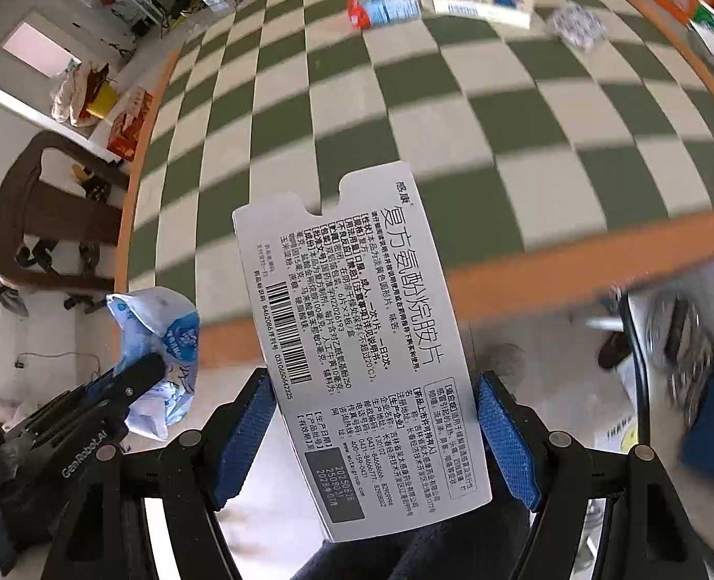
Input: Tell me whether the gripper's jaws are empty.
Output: No, the gripper's jaws are not empty.
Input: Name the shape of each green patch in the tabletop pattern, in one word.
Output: Square
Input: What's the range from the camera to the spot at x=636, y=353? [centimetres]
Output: 39.2 centimeters
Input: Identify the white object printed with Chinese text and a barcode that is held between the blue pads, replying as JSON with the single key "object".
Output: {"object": "medicine box"}
